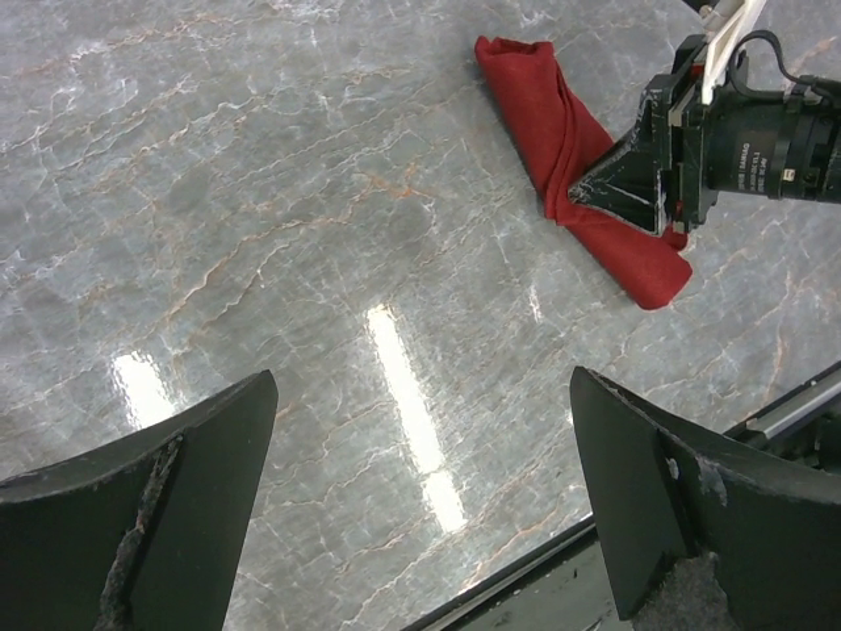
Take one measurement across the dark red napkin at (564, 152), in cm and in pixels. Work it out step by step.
Physical size ≈ 24.5 cm
Edges: (484, 36), (668, 301)
Size in the image = √((668 - 484)² + (301 - 36)²) = 323 px
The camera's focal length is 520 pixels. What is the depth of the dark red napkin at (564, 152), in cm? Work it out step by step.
Distance = focal length × physical size / size in the image = 520 × 24.5 / 323 = 39.4 cm
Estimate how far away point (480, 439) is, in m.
0.392
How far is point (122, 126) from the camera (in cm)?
30.1
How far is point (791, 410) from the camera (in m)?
0.522
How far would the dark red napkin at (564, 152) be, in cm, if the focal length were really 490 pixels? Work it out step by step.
Distance = focal length × physical size / size in the image = 490 × 24.5 / 323 = 37.2 cm
